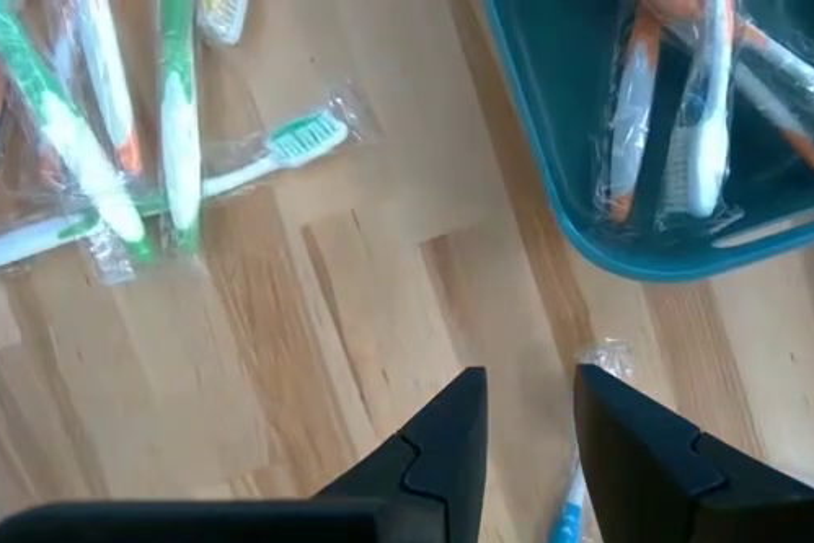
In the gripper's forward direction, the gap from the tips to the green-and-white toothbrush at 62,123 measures 113 mm.
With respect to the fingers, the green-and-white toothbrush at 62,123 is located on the left.
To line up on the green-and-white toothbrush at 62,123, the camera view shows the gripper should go up.
